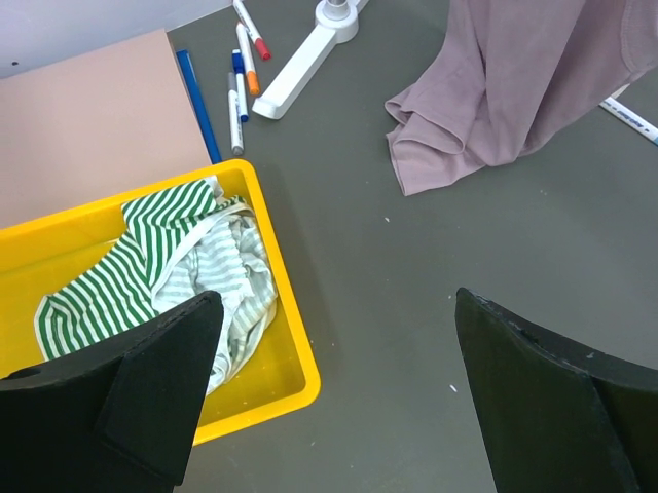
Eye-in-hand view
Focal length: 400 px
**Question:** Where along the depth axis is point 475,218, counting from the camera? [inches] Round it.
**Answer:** Around 18 inches

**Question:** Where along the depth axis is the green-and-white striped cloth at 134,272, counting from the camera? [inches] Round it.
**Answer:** Around 16 inches

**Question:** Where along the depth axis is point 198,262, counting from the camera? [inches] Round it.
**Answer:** Around 15 inches

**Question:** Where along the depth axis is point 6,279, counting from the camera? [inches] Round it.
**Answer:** Around 17 inches

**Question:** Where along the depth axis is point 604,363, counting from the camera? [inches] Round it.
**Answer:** Around 3 inches

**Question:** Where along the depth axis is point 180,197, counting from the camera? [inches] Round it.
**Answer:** Around 15 inches

